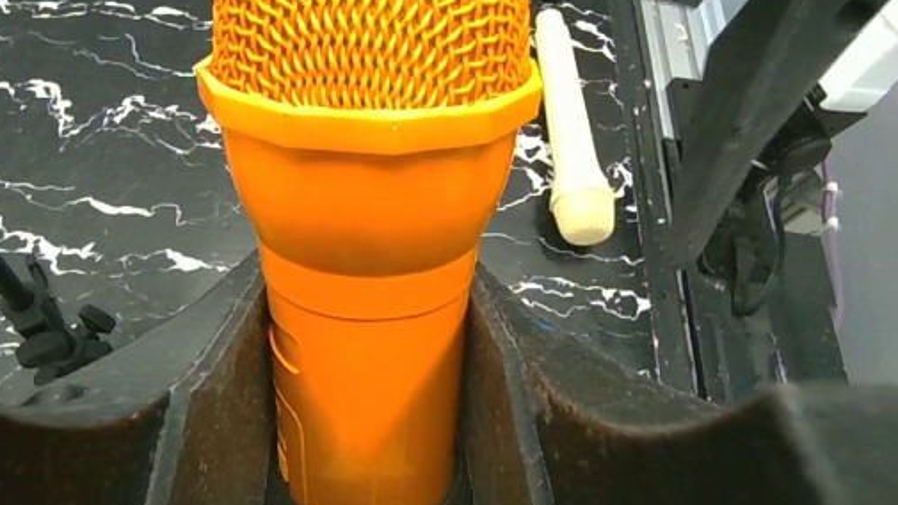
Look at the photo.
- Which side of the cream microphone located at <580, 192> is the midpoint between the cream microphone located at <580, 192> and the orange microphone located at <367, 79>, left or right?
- left
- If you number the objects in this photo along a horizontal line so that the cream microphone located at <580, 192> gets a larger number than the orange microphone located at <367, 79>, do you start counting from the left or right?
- left
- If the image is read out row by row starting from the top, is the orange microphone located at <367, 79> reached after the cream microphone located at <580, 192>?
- no
